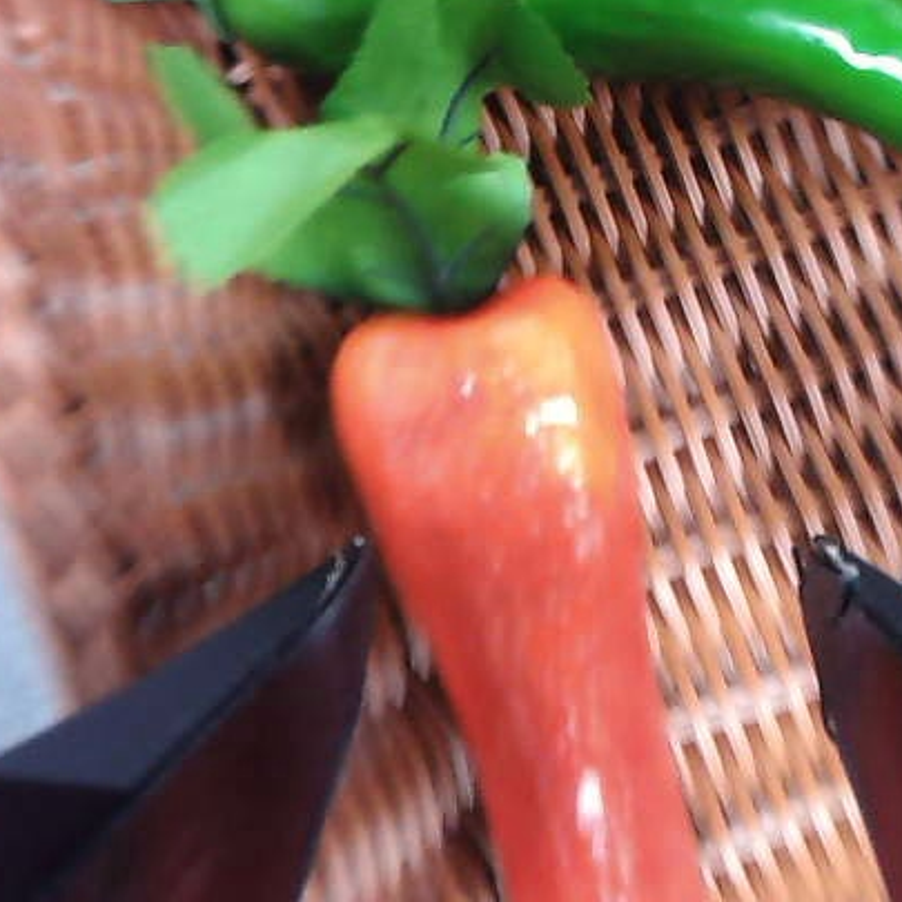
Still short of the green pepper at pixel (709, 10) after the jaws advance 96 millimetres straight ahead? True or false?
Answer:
False.
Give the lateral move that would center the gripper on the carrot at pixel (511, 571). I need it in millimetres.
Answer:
Left: 11 millimetres.
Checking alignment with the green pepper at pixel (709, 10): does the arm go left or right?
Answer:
Right.
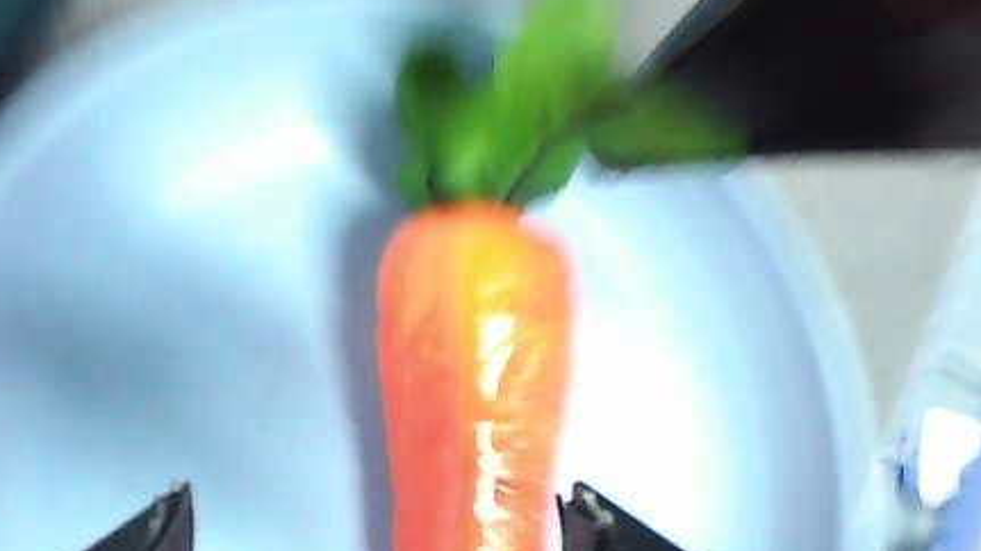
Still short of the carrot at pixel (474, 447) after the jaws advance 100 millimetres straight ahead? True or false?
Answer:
False.
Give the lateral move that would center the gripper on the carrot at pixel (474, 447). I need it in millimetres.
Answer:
Right: 19 millimetres.
